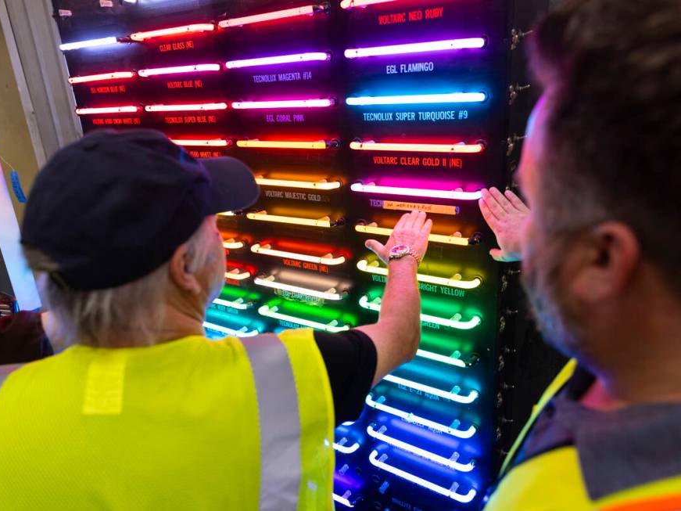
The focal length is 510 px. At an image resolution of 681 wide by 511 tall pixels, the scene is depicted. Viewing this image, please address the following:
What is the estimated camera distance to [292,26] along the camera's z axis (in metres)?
2.25

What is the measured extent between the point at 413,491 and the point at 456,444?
0.42 metres

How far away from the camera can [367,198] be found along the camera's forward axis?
232 centimetres

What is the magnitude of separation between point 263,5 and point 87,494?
200 cm

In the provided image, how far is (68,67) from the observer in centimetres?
323

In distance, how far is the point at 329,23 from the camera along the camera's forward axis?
84.3 inches

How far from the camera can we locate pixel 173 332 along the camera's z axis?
124 cm

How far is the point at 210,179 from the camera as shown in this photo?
1.33m

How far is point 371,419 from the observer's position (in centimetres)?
270

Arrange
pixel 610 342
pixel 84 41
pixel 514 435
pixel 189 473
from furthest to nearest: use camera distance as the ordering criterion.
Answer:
pixel 84 41, pixel 514 435, pixel 189 473, pixel 610 342

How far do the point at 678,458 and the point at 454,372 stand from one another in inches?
68.5

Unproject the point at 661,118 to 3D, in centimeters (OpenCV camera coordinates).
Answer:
(38, -16, 61)

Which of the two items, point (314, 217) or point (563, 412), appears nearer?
point (563, 412)

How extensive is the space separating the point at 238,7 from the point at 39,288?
1.65m

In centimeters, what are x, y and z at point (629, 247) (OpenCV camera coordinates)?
(38, -1, 67)

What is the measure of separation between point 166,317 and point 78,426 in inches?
11.3

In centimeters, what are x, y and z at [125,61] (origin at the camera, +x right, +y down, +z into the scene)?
(-120, -109, 289)

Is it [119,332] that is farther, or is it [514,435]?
[514,435]

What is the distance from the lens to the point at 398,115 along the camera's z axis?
211 centimetres

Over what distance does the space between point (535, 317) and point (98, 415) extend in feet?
3.04

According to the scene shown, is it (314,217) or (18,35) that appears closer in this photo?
(314,217)

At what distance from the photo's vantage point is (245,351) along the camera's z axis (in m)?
1.26

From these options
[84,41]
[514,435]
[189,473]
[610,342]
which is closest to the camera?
[610,342]
